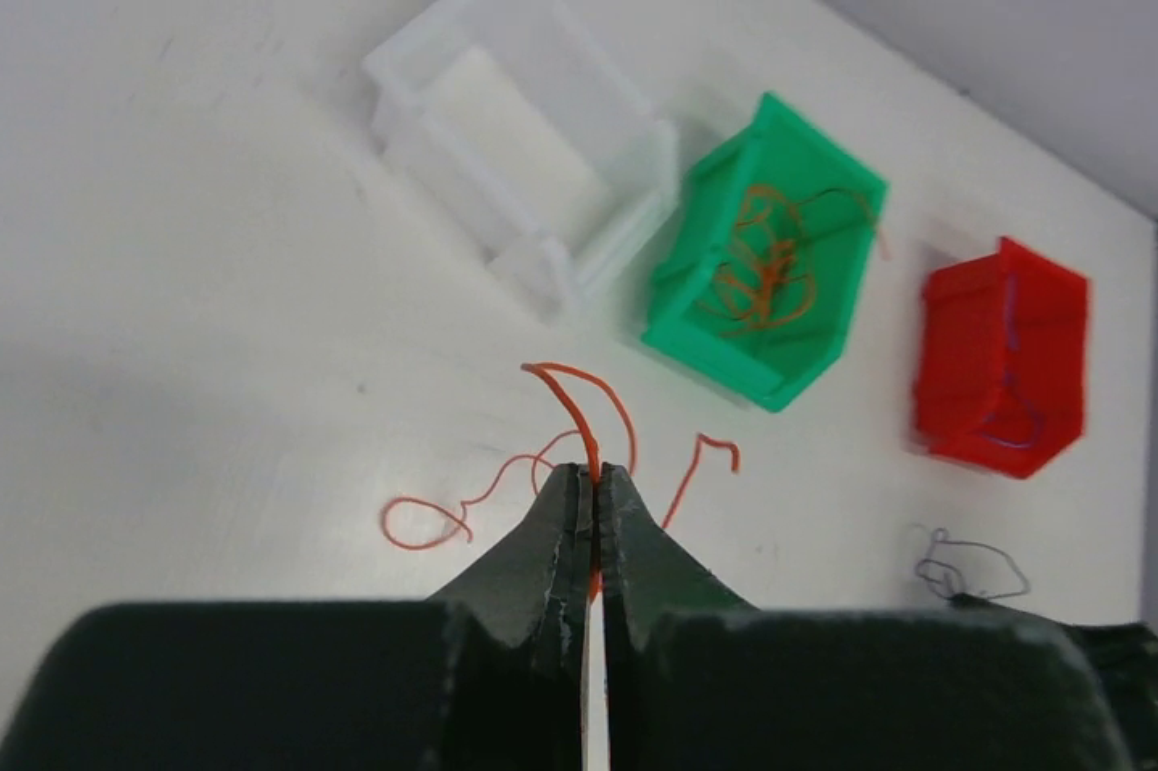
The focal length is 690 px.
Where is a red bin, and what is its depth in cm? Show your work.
Pixel: (1005, 301)
Endpoints: (997, 470), (1004, 238)
Size in pixels = sqrt((1004 - 997)^2 + (470 - 238)^2) = 232 px
True size: about 19.3 cm
Distance from the camera = focal length * true size / size in pixels = 690 * 19.3 / 232 = 57.4 cm
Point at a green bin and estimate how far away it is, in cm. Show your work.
Pixel: (769, 361)
Endpoints: (722, 383), (813, 128)
Size in pixels = sqrt((813 - 722)^2 + (383 - 128)^2) = 271 px
True size: about 18.5 cm
Distance from the camera = focal length * true size / size in pixels = 690 * 18.5 / 271 = 47.1 cm
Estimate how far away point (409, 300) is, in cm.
43.0
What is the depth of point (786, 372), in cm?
48.8
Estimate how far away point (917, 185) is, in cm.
63.4
